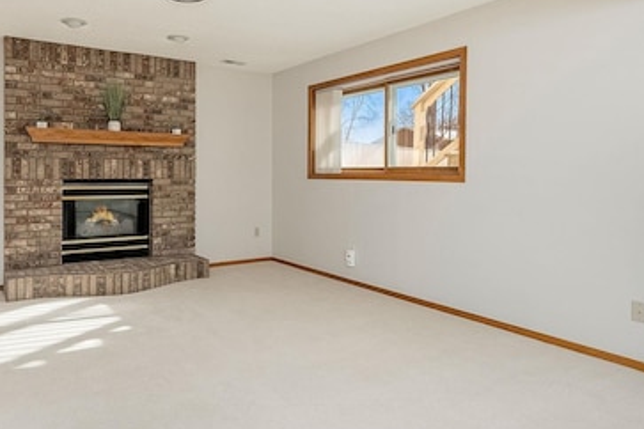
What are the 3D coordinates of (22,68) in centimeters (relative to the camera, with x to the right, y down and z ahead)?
(-278, -135, 395)

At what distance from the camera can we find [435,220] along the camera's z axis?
4.21m

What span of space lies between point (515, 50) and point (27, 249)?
437 cm

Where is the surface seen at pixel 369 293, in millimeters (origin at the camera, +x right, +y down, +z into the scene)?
(387, 702, 4642)

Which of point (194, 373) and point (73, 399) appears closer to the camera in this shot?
point (73, 399)

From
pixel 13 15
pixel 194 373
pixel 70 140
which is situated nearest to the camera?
pixel 194 373

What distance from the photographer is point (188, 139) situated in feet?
16.8

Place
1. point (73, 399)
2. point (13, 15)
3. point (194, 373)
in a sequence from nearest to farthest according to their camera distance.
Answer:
point (73, 399) → point (194, 373) → point (13, 15)

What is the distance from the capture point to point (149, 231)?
4982mm

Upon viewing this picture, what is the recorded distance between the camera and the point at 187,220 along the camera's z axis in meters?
5.23

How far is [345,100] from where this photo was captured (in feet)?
17.2

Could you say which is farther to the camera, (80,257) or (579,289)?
(80,257)

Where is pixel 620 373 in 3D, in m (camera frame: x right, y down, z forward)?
(1.59, 0.86, 3.13)

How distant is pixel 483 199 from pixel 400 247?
2.92ft

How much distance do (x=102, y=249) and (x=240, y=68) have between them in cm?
259

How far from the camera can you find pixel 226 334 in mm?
3285

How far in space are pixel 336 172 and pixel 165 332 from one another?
265cm

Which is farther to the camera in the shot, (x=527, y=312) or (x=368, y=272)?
(x=368, y=272)

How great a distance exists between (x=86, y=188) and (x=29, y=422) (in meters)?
3.00

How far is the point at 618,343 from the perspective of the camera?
329 centimetres

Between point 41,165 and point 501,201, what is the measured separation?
12.9 feet

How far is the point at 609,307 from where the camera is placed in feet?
10.9

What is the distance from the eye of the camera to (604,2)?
3.18m
